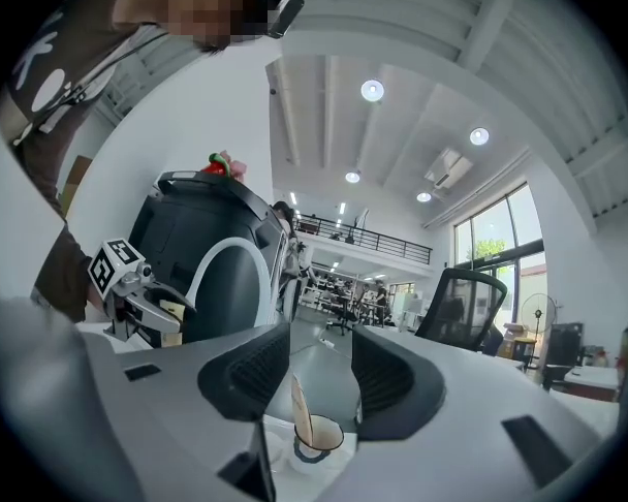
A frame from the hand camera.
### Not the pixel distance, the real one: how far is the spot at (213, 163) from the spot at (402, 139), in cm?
596.3 centimetres

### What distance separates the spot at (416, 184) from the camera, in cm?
529.9 centimetres

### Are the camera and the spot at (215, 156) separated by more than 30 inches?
No

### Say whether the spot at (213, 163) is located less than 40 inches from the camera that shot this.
Yes

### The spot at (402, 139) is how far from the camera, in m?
4.096 metres

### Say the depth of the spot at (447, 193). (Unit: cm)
460.8 centimetres

